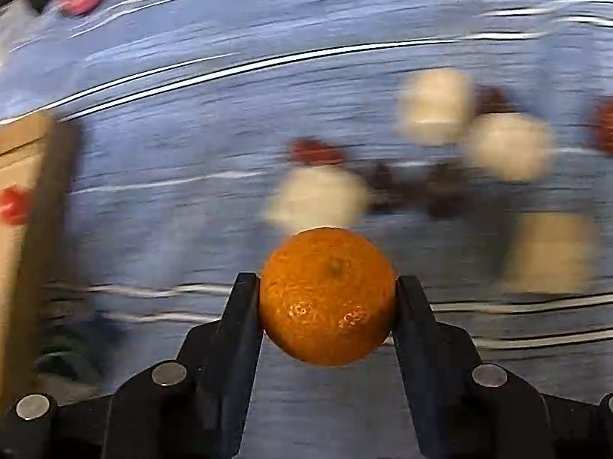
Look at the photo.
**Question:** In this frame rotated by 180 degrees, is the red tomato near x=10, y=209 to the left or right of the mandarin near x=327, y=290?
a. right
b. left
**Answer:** a

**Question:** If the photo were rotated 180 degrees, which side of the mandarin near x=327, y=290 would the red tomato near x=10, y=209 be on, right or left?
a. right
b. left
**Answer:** a

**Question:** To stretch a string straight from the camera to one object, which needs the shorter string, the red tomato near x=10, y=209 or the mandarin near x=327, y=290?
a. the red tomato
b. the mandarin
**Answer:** b

